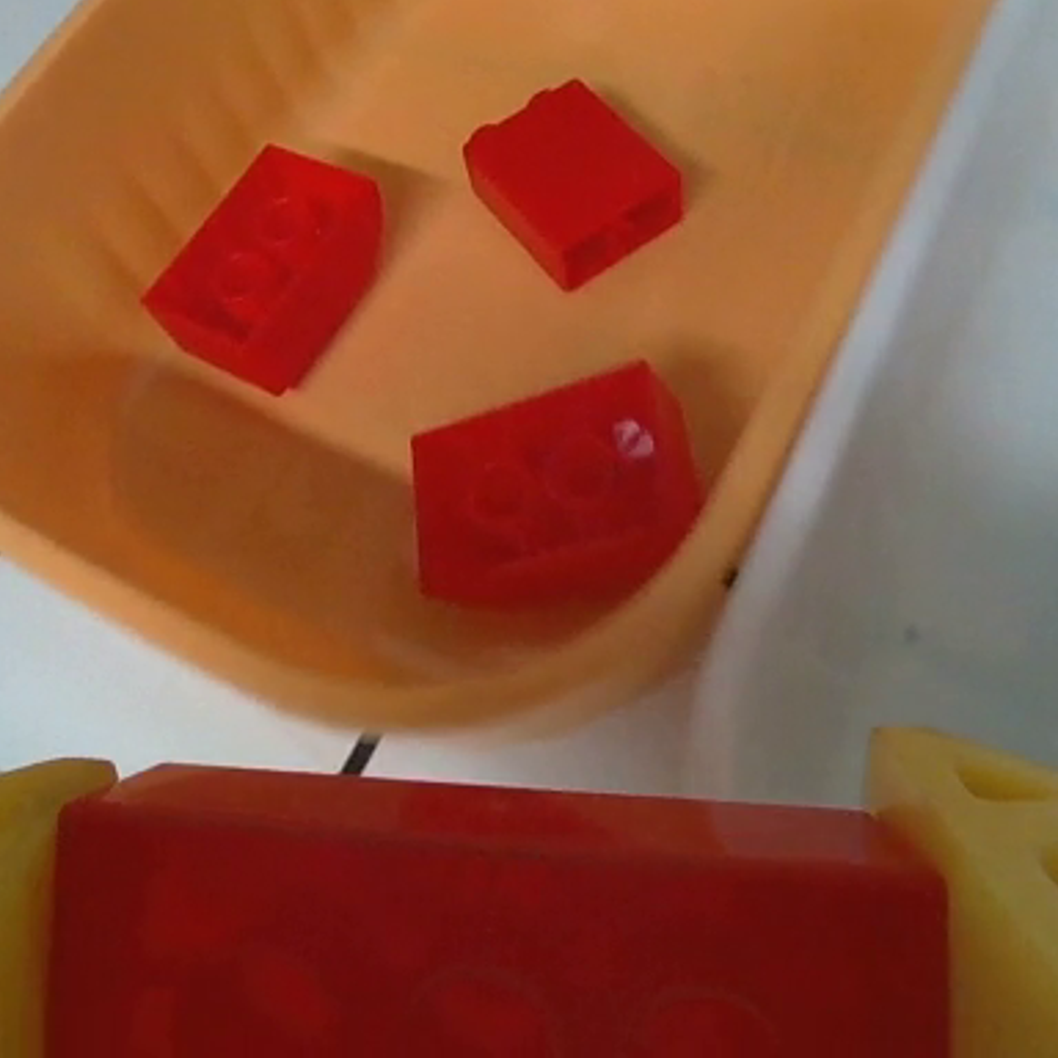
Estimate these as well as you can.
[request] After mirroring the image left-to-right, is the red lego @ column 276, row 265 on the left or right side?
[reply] right
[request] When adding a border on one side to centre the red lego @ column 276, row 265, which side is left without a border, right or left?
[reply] right
